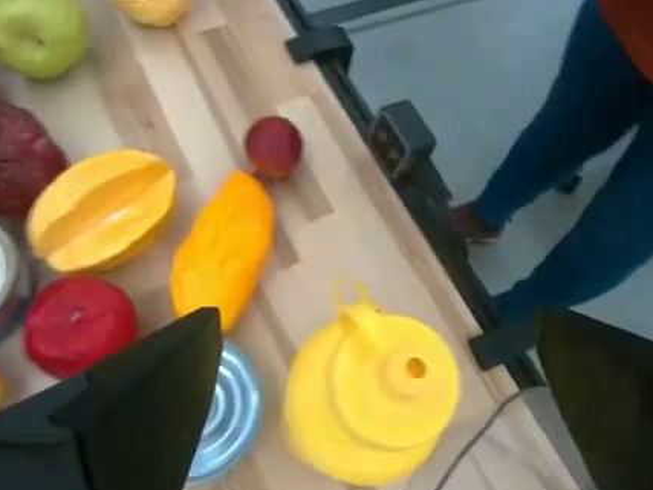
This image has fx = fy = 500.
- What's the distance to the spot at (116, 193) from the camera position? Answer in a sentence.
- In this image, the depth of the spot at (116, 193) is roughly 0.333 meters.
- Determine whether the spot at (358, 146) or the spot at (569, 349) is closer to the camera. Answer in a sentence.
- The nearer to the camera, of the spot at (358, 146) and the spot at (569, 349), is the spot at (569, 349).
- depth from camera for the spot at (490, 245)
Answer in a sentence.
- The range from the camera to the spot at (490, 245) is 1.340 meters.
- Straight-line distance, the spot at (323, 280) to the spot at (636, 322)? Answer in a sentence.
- The straight-line distance between the spot at (323, 280) and the spot at (636, 322) is 1.279 meters.
